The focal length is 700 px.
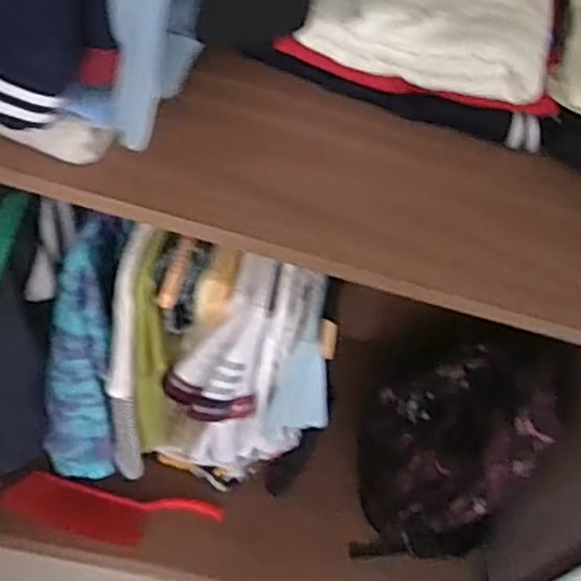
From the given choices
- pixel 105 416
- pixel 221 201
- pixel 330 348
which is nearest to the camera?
pixel 221 201

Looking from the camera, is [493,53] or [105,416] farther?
[105,416]

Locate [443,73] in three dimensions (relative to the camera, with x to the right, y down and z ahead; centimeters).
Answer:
(13.5, -19.2, 59.0)

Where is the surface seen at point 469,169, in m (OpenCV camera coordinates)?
(0.163, -0.110, 0.614)

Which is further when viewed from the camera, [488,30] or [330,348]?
[330,348]

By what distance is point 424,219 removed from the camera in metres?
0.599

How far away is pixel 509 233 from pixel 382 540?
33.70 inches

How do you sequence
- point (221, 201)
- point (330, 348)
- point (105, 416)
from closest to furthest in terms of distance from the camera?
1. point (221, 201)
2. point (330, 348)
3. point (105, 416)

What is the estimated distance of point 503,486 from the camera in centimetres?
106.5

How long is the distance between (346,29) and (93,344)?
1.565 ft

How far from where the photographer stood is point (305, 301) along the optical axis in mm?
787

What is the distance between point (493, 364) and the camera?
1.191 meters

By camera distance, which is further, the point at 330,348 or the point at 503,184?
the point at 330,348

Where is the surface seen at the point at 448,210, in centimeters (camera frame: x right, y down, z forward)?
(14.0, -7.0, 60.3)

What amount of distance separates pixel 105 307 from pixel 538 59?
536 mm

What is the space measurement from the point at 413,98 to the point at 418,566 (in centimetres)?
93.8

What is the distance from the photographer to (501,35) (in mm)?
593

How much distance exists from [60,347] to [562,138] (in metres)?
0.609

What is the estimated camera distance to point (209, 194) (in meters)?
0.576

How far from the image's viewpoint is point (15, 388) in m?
0.923

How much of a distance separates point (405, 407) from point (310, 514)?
24.8 centimetres

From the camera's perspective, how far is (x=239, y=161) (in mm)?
581

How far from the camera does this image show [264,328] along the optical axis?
0.777 m
